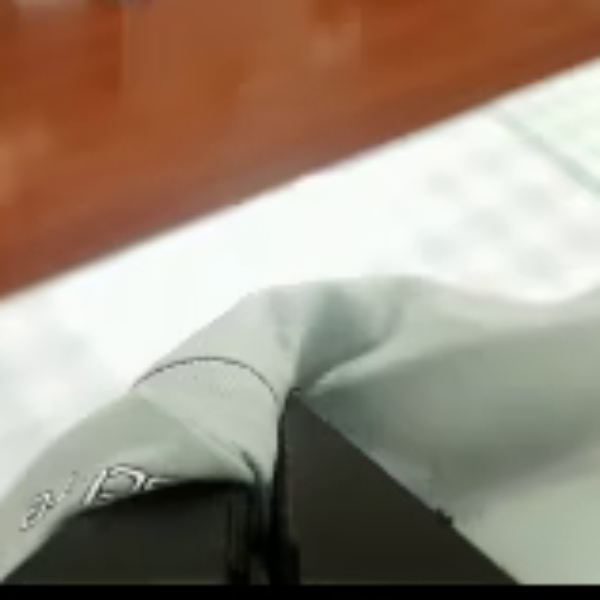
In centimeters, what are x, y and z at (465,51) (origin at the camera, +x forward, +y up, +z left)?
(118.7, 32.4, -21.5)

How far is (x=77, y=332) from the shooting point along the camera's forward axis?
81.6 cm

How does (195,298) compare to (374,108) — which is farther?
(374,108)

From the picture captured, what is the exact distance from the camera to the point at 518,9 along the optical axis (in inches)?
50.10

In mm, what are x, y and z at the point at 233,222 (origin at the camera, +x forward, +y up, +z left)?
(932, 80, 68)

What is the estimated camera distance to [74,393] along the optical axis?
0.775 meters

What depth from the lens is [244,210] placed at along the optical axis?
94.5 centimetres

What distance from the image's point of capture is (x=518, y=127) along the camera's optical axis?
3.593 feet

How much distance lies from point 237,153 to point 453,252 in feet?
0.851

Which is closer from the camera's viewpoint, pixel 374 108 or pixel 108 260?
pixel 108 260

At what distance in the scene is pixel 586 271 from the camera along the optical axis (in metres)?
0.948

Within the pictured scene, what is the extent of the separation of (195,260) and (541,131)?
46.9 centimetres

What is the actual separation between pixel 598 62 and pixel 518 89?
14.4 centimetres

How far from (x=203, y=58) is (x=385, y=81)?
0.739 feet

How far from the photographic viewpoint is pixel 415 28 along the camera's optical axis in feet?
3.960

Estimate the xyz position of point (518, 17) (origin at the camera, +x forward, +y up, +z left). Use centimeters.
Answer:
(125.8, 39.0, -30.1)

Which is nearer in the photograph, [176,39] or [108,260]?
[108,260]

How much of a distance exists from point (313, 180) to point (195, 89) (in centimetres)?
19.6

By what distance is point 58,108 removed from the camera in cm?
101.1

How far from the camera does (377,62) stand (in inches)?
45.10

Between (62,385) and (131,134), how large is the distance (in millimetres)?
338
